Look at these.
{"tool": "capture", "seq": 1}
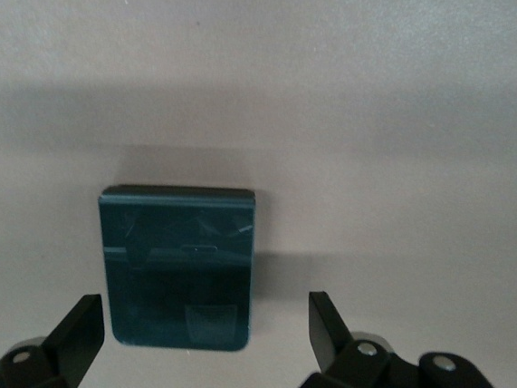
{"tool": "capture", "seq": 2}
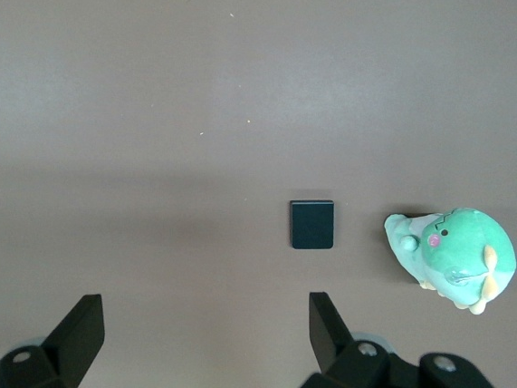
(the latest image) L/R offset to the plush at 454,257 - 295mm right
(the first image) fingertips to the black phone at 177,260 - 23mm
